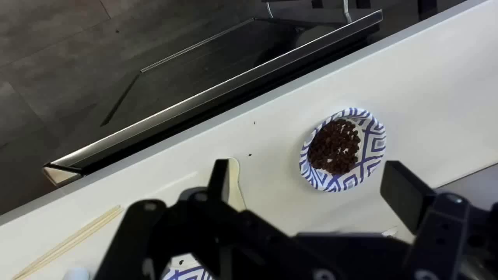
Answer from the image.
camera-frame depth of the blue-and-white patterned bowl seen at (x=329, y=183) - 0.488m
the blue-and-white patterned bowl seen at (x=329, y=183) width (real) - 0.143m
